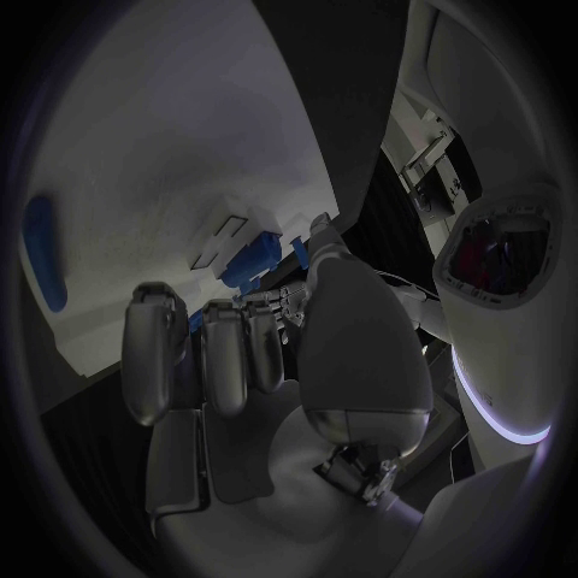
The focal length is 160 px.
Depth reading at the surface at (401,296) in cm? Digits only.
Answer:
48.3
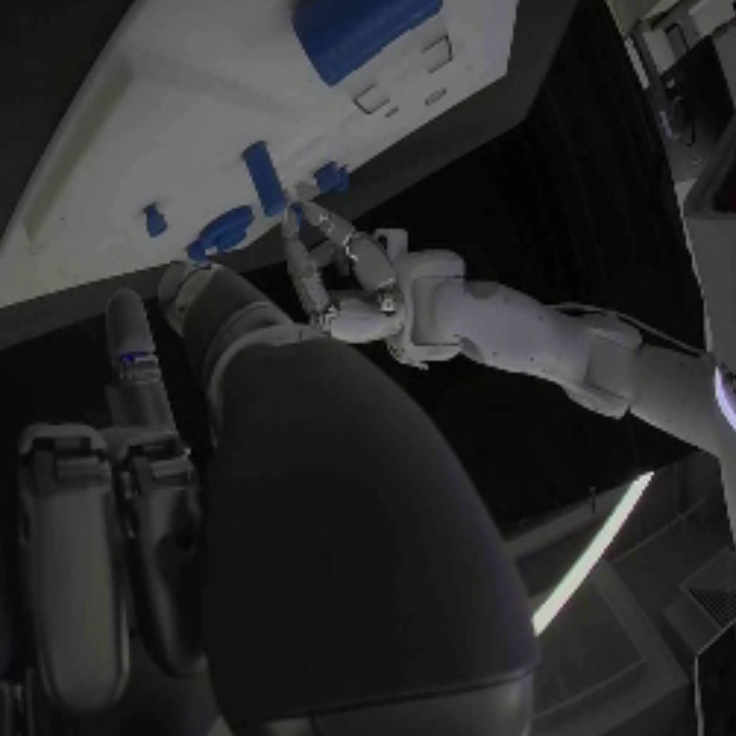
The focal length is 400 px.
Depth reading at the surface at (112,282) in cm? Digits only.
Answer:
32.4
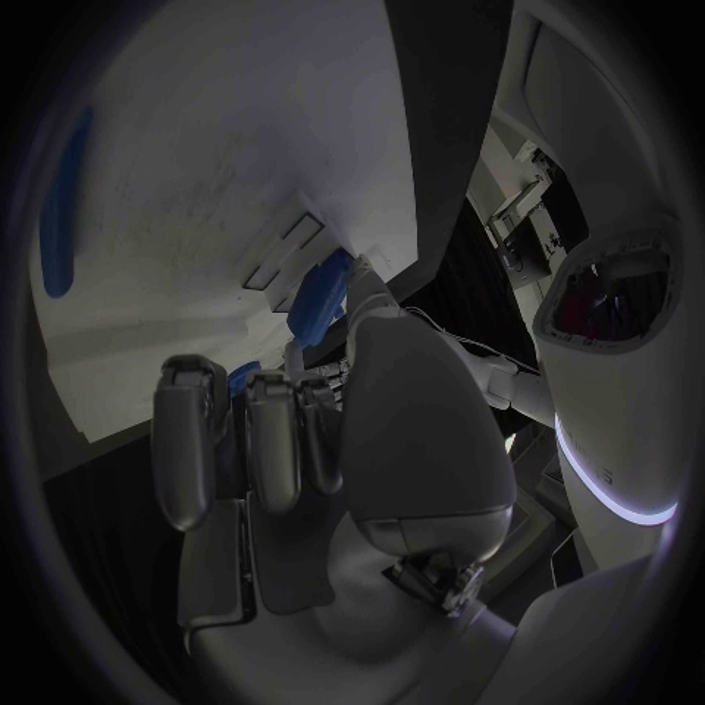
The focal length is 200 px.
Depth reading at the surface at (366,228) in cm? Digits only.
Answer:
15.5
